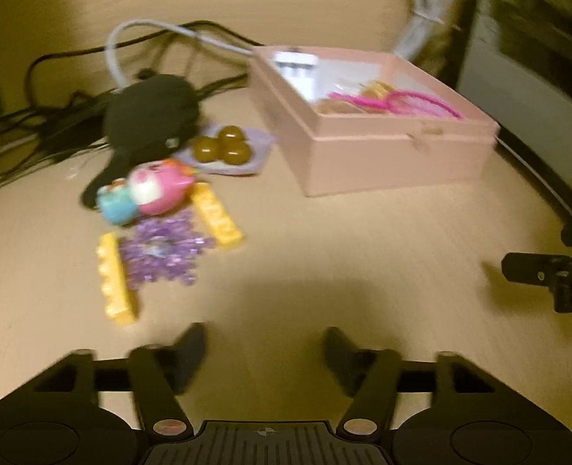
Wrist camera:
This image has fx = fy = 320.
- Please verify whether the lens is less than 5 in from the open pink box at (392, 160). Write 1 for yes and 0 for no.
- 0
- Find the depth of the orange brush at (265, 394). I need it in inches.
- not in this picture
